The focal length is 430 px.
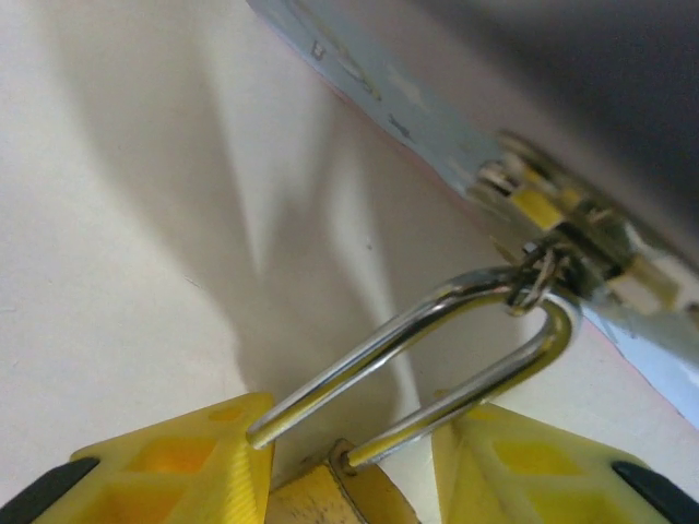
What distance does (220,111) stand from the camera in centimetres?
10.3

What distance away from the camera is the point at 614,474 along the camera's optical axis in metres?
0.061

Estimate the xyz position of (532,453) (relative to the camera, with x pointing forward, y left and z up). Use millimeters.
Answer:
(72, -31, -32)

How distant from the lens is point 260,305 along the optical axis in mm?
103

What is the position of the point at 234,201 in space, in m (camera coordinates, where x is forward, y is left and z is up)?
(0.103, 0.027, 0.015)

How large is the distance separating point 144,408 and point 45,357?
0.032 meters

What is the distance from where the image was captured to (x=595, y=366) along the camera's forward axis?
3.51 inches

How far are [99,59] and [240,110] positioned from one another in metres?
0.042

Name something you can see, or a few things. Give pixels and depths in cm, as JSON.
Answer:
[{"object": "padlock", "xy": [322, 501], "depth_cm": 8.3}]

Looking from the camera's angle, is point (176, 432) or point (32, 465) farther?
point (32, 465)

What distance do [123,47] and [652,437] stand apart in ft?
0.497

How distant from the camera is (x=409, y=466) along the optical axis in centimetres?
9.7

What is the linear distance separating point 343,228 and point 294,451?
5.4cm

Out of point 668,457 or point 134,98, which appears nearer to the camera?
point 668,457

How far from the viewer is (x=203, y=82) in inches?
4.10

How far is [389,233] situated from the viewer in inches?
3.80

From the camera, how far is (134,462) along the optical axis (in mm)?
65

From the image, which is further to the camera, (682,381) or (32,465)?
(32,465)
